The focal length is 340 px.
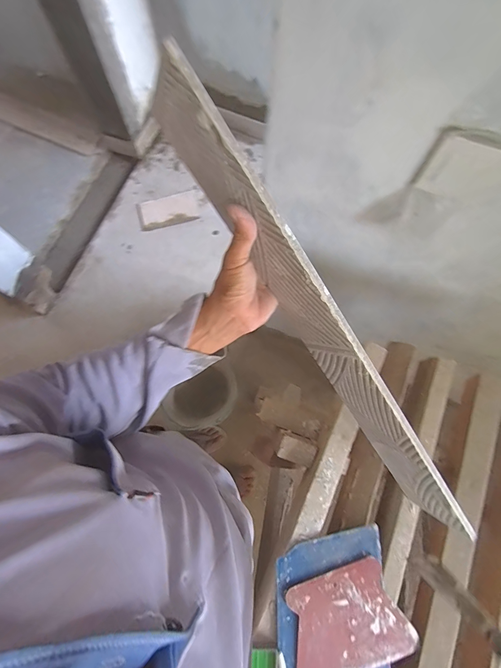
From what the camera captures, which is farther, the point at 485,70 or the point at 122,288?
the point at 122,288

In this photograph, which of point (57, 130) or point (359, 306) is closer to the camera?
point (359, 306)

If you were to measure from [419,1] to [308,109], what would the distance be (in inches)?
5.65

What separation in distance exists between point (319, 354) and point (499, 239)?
0.338 metres

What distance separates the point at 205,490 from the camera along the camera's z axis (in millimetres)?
346

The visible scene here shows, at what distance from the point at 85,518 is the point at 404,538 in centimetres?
47.4

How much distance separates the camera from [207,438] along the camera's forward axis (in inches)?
49.87

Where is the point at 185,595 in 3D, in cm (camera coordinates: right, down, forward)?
(-4.3, 17.2, 22.5)

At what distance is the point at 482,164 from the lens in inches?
15.76

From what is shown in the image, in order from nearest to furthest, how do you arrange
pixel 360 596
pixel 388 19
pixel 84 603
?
pixel 84 603
pixel 388 19
pixel 360 596

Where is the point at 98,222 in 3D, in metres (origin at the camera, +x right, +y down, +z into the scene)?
(-0.688, -0.504, 1.543)

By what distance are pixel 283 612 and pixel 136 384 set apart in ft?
1.227

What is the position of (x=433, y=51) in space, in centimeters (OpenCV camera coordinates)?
(17.3, -26.6, 32.2)

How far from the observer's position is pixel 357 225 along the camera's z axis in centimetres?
57.4

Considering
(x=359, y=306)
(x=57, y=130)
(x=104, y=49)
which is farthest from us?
(x=57, y=130)

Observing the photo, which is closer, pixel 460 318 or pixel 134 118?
pixel 460 318

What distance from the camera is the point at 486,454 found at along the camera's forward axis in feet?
1.691

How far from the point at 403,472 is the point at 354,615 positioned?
20.4 centimetres

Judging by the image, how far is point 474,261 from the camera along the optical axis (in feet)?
1.821

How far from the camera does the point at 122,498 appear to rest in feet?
0.716

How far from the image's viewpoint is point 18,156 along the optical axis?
1.562m

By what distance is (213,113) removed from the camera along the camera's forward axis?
0.264m

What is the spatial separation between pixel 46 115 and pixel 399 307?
181.9 cm
